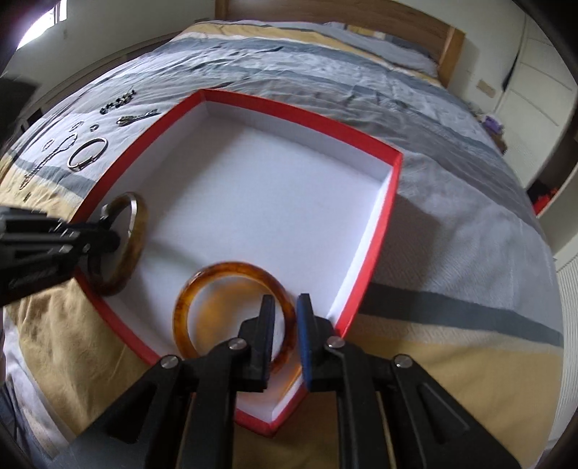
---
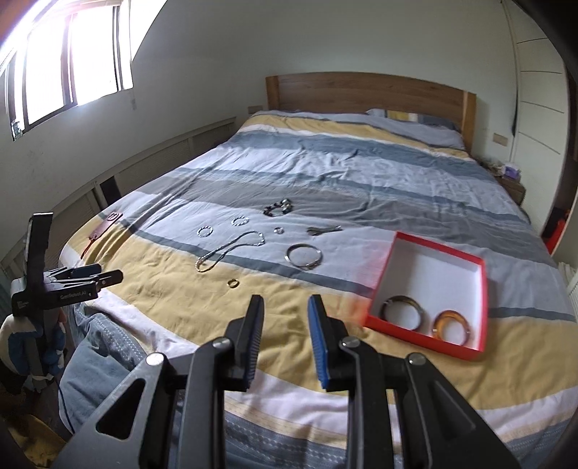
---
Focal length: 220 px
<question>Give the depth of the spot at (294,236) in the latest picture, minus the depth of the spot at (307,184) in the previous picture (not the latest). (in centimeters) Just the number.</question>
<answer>31.3</answer>
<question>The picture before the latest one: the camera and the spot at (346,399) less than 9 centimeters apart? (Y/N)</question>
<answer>Y.</answer>
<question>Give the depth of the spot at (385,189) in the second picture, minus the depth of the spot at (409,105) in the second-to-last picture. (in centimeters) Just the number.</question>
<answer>28.8</answer>
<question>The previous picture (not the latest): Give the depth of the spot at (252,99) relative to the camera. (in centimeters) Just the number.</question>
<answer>17.9</answer>
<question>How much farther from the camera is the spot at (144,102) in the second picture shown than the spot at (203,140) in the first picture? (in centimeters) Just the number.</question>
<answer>92.5</answer>
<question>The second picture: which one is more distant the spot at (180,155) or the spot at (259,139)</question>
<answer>spot at (180,155)</answer>
